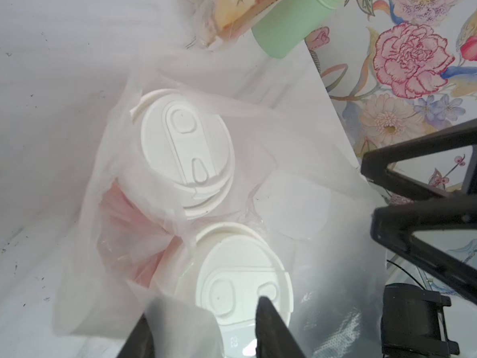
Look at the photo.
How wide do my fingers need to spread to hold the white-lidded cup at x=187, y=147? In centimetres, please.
8.1cm
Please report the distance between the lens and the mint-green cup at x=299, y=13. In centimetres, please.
48.7cm
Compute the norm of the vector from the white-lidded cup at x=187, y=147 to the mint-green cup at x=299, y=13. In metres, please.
0.429m
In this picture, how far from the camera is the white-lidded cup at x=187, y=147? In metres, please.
0.177m
